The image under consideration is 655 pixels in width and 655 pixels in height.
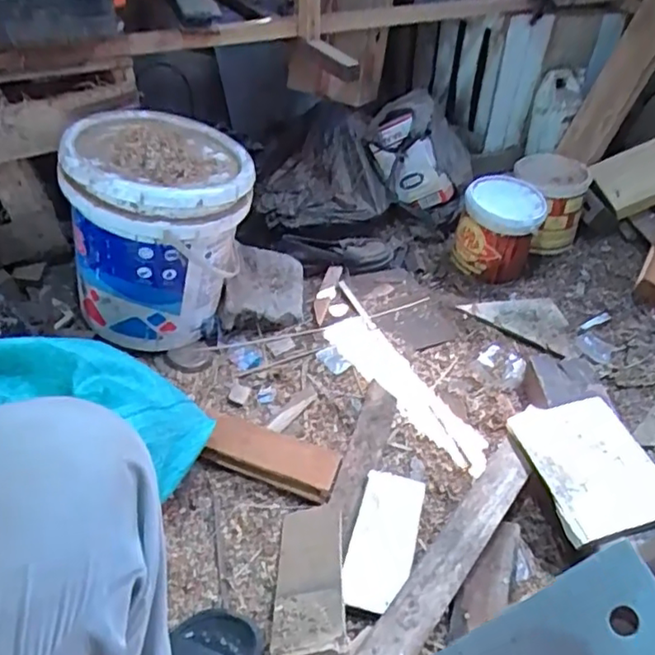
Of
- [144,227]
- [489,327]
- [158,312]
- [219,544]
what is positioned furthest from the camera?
[489,327]

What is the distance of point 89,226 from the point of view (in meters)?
1.037

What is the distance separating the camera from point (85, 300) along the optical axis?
3.803ft

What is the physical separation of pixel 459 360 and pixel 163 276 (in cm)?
57.3

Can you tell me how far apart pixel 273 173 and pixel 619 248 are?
33.40 inches

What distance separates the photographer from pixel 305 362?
1177 mm

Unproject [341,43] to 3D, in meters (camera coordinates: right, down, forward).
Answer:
(0.029, -0.575, 1.262)

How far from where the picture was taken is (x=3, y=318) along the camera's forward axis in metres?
1.111

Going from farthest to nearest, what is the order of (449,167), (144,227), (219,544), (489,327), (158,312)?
(449,167) > (489,327) > (158,312) > (144,227) > (219,544)

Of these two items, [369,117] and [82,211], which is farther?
[369,117]

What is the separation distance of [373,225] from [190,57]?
0.610 meters

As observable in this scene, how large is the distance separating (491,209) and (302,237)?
427mm

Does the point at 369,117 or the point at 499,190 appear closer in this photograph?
the point at 499,190

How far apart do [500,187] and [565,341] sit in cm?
35.8

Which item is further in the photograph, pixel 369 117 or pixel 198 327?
pixel 369 117

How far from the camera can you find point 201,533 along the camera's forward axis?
0.897 meters

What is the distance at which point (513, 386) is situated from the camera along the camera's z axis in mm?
1138

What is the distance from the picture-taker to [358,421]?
1.068 meters

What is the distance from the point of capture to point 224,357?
1.193 m

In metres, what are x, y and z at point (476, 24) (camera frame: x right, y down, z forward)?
(0.341, -0.692, 1.407)

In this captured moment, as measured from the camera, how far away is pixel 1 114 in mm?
1124

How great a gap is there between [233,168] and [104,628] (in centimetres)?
82.6

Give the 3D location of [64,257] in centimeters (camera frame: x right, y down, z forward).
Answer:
(-53.7, -14.2, 129.9)
